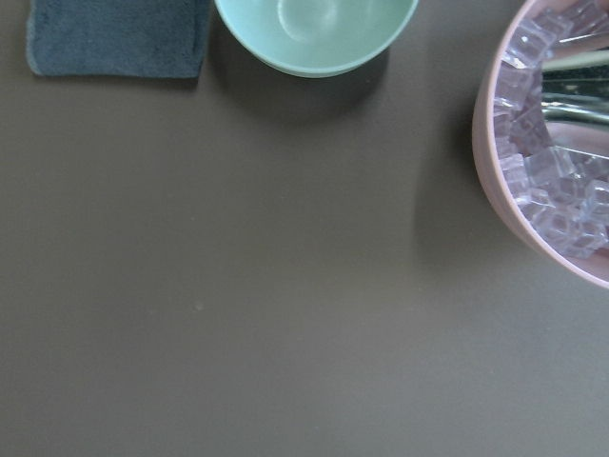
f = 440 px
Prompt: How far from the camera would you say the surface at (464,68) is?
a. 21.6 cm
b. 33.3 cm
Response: b. 33.3 cm

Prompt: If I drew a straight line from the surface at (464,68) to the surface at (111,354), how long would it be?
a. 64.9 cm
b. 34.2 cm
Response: b. 34.2 cm

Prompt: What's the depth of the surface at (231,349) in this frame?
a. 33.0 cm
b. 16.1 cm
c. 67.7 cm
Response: a. 33.0 cm

